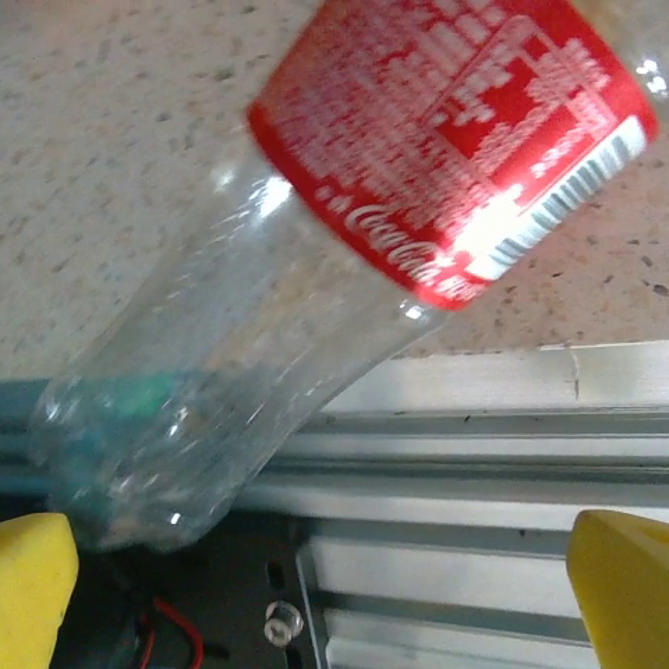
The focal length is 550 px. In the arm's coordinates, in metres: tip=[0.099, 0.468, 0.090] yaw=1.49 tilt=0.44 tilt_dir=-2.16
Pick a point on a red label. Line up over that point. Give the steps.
Red label: pixel (442, 128)
Spot straight below the gripper: (418, 396)
Error right in the image ~ 0.015 m
Error up in the image ~ 0.066 m
Image right, in the arm's axes = (cos(yaw), sin(yaw)) = (cos(1.49), sin(1.49)) = (0.081, 0.997)
Image up, in the arm's axes = (-sin(yaw), cos(yaw)) = (-0.997, 0.081)
Move = error right * image right + error up * image up = 0.015 * (0.081, 0.997) + 0.066 * (-0.997, 0.081) = (-0.065, 0.020) m
New position = tip + move = (0.099, 0.468) + (-0.065, 0.020) = (0.034, 0.488) m
Distance to move = sqrt((-0.065)**2 + 0.020**2) = 0.068 m
Lined up already (within 0.02 m)? 0.068 >= 0.02, so no
